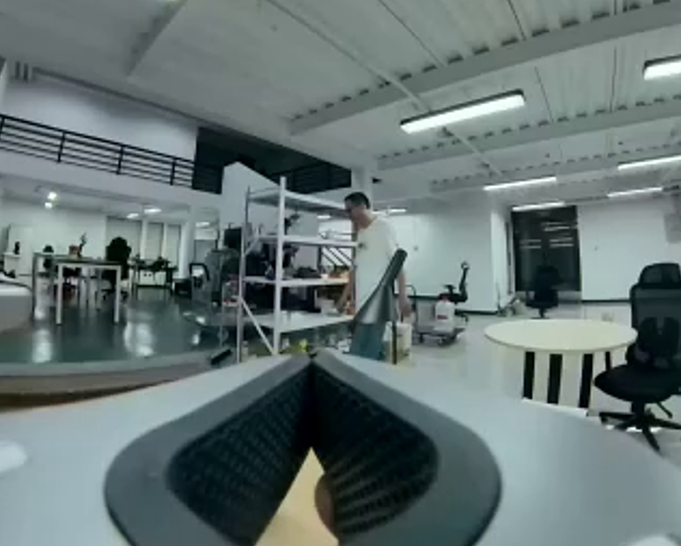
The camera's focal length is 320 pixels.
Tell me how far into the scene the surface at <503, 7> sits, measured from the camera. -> I'd say 1.56 m.
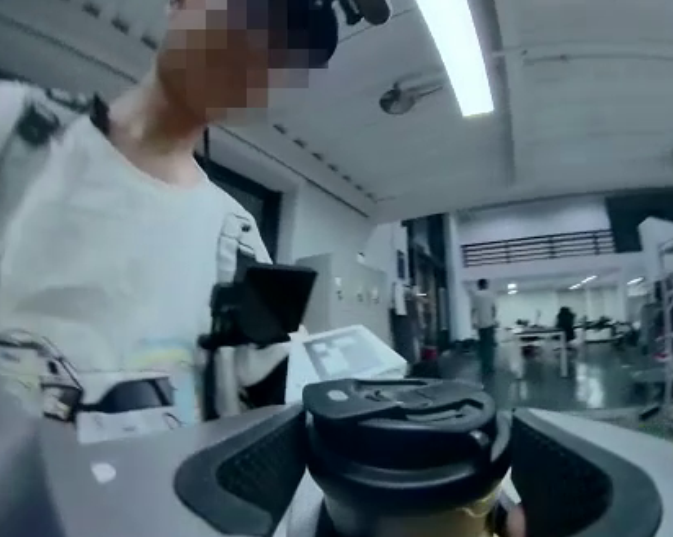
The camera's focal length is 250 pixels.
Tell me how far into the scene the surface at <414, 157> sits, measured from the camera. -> I'd say 2.15 m.
